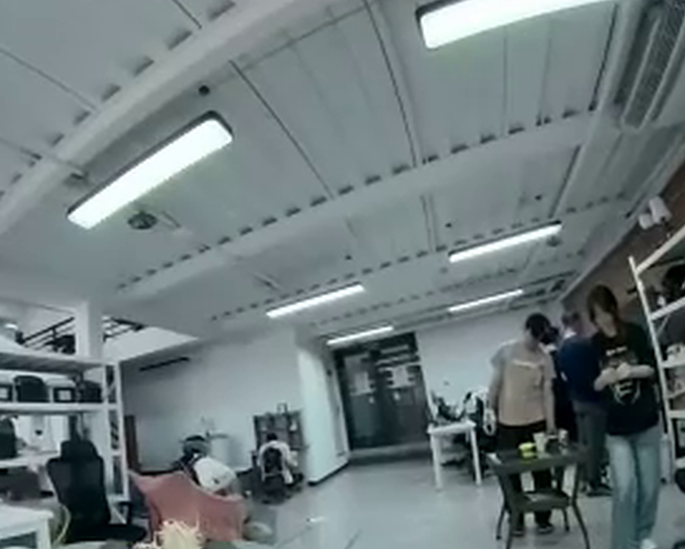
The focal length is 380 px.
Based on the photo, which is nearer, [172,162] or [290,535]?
[172,162]

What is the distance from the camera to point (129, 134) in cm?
208.6

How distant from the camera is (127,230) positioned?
2967 millimetres

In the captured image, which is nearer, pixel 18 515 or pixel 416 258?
pixel 18 515

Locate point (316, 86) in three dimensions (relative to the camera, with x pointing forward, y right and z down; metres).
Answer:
(2.318, -0.097, -1.122)

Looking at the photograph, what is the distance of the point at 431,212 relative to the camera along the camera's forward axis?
424.7cm

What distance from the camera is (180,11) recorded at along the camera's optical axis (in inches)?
61.80

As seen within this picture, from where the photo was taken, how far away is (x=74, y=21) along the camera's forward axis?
1348mm

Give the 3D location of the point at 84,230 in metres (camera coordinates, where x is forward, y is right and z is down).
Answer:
(2.748, -2.113, -0.471)

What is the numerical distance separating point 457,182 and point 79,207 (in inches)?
126.41

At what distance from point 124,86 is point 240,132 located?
824 millimetres

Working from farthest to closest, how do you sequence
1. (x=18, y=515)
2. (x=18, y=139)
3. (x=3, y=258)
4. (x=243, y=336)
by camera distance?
(x=243, y=336) → (x=3, y=258) → (x=18, y=139) → (x=18, y=515)

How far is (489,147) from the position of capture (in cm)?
327.9

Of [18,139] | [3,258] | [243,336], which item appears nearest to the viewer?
[18,139]

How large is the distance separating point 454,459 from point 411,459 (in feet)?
2.258

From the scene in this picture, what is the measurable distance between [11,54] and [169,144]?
93.2 cm

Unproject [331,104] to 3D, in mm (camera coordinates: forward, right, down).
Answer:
(2486, -21, -1073)

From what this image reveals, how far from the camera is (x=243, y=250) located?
12.038 feet

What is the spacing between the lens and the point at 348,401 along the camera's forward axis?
5.983 metres

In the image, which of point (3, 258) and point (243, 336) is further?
point (243, 336)

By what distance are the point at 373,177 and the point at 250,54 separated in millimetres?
1640

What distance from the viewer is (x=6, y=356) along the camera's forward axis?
2.211m

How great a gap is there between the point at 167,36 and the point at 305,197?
188.2 centimetres
